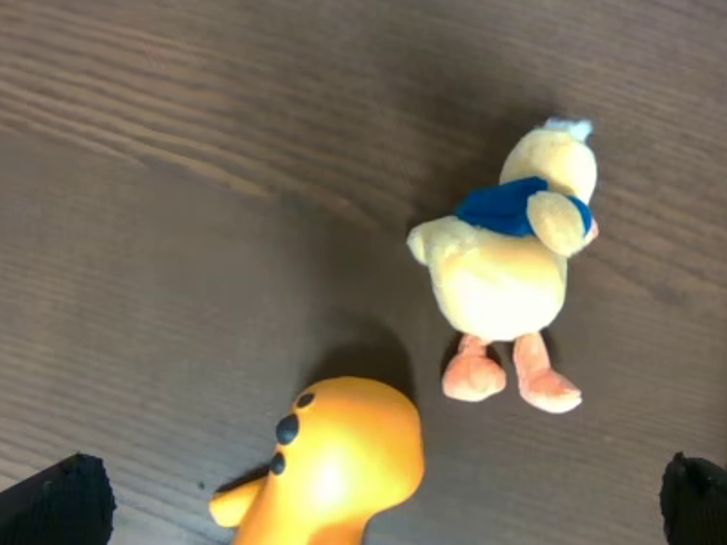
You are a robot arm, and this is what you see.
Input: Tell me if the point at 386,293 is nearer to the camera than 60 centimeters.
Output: yes
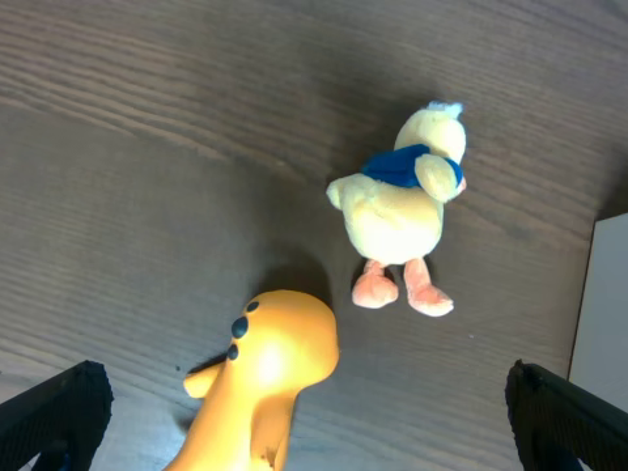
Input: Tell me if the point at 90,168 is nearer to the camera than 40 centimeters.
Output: yes
